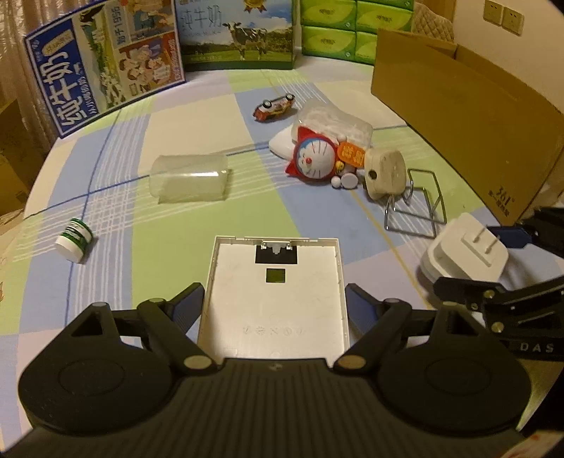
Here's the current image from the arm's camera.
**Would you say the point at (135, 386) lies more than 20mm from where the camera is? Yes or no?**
Yes

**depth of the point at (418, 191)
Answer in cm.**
The point at (418, 191) sits about 25.1cm away.

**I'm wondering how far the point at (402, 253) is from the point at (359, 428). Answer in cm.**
Straight line: 19.0cm.

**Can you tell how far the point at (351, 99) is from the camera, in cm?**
I'd say 38.7cm.

